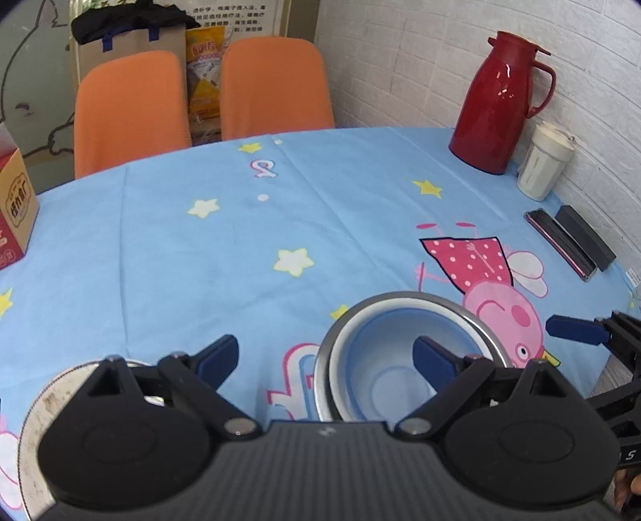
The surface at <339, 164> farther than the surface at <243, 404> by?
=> 24.9 cm
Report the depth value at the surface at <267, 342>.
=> 22.7 cm
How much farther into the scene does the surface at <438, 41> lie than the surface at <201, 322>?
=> 36.7 cm
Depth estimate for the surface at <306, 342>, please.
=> 23.3 cm
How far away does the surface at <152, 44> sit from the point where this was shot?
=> 68.9 cm
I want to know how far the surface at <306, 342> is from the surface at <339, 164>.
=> 29.9 cm
